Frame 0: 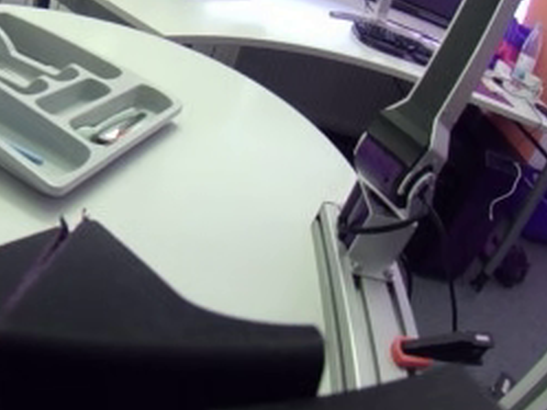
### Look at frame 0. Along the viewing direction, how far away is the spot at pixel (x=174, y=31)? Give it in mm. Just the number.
1033

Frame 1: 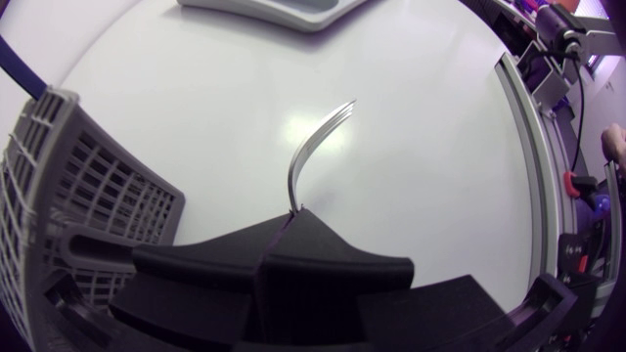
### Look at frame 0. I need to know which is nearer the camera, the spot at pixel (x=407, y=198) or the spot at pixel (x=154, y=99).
spot at pixel (x=407, y=198)

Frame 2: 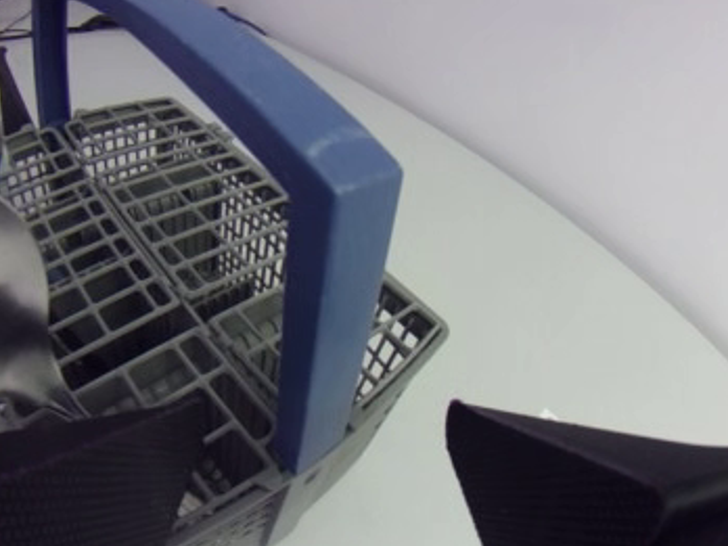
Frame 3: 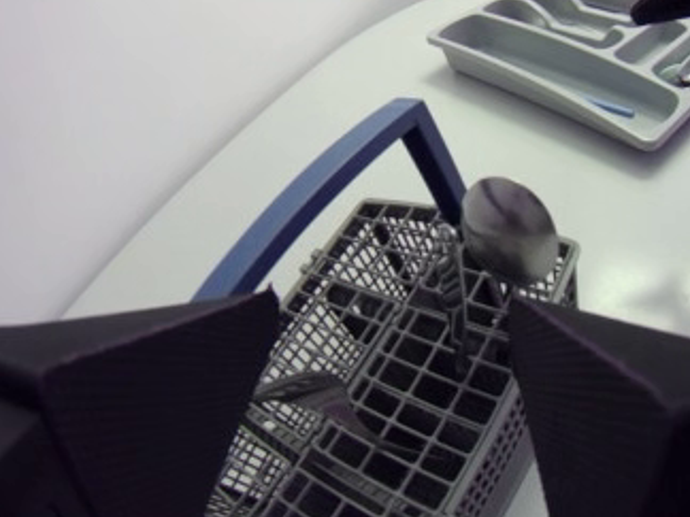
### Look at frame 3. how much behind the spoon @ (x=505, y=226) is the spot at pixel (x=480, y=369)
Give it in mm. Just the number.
43

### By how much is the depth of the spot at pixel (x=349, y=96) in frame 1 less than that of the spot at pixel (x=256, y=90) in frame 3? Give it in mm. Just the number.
569

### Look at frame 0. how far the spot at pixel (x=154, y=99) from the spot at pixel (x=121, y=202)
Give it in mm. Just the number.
220

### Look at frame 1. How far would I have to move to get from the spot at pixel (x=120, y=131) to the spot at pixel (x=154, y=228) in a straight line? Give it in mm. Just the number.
150

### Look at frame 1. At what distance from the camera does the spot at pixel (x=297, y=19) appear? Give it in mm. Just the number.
209

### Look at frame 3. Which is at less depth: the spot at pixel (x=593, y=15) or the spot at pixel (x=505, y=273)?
spot at pixel (x=505, y=273)

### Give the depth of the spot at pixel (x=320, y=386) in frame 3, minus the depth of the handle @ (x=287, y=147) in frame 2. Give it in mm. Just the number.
107

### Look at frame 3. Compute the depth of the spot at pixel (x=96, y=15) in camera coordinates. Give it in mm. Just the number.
541

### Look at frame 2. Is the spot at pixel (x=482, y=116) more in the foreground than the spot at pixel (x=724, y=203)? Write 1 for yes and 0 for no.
0

